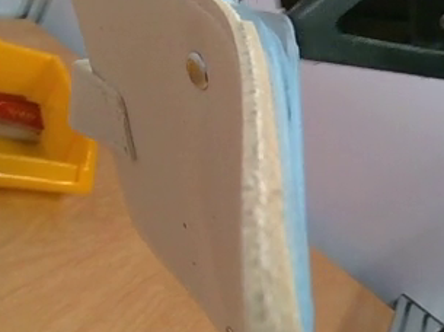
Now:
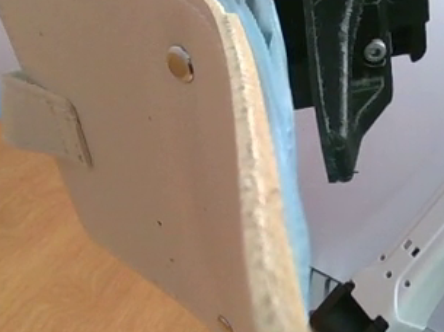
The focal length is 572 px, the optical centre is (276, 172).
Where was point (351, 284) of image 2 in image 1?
out of view
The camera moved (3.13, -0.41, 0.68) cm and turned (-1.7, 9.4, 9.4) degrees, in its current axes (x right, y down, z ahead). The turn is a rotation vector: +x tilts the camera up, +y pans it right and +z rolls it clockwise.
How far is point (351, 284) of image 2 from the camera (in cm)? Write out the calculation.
In image 1: out of view, so can't triangulate
Depth by eye ≈ 49.9 cm
